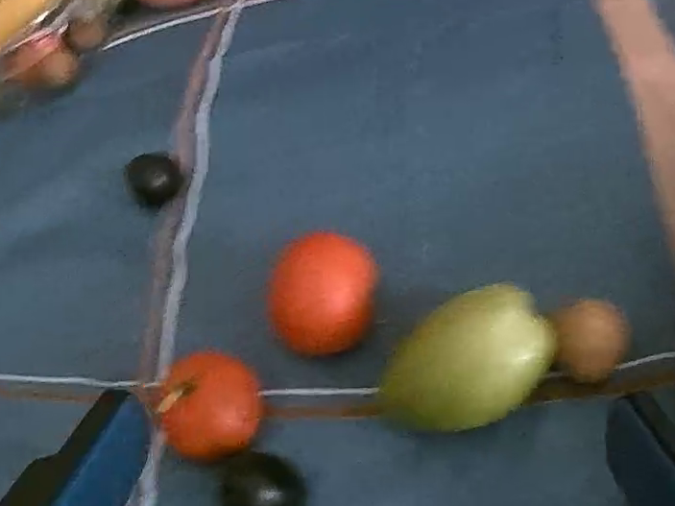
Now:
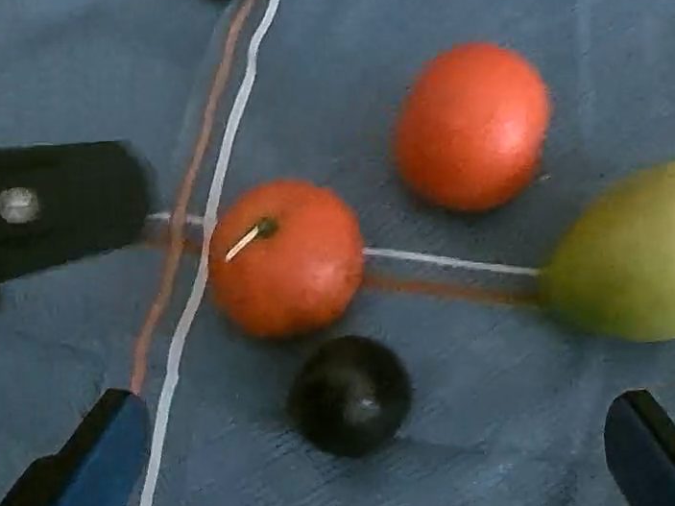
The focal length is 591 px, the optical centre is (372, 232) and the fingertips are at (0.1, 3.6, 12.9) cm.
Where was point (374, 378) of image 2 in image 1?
[273, 479]
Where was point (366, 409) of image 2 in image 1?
[270, 501]
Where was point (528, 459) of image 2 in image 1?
out of view
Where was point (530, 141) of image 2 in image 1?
[360, 296]
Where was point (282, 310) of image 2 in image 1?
[203, 443]
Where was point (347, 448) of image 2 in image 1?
out of view
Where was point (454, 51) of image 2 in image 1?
[300, 240]
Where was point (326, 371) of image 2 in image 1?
[234, 477]
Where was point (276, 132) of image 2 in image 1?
[202, 310]
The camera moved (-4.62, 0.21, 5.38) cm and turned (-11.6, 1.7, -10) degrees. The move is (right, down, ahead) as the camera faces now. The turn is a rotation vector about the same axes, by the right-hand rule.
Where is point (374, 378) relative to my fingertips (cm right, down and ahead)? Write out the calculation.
Match in image 1: (273, 479)
Lens distortion: too large to triangulate
Depth by eye ≈ 11.9 cm
Right of the camera = (x - centre x) × depth / focal length = (374 - 372) × 11.9 / 591 = 0.0 cm
Down from the camera = (y - centre y) × depth / focal length = (378 - 232) × 11.9 / 591 = 2.9 cm
From the fingertips = (right, down, depth) - fingertips = (0.0, 2.9, 11.9) - (0.1, 3.6, 12.9) = (-0.1, -0.7, -1.0) cm
Between the fingers? yes
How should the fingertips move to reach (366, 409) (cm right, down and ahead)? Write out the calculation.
Match in image 1: (270, 501)
Lens distortion: too large to triangulate
Depth by eye ≈ 11.8 cm
Right of the camera = (x - centre x) × depth / focal length = (366 - 372) × 11.8 / 591 = -0.1 cm
Down from the camera = (y - centre y) × depth / focal length = (409 - 232) × 11.8 / 591 = 3.5 cm
From the fingertips = (right, down, depth) - fingertips = (-0.1, 3.5, 11.8) - (0.1, 3.6, 12.9) = (-0.2, -0.1, -1.1) cm
Between the fingers? yes
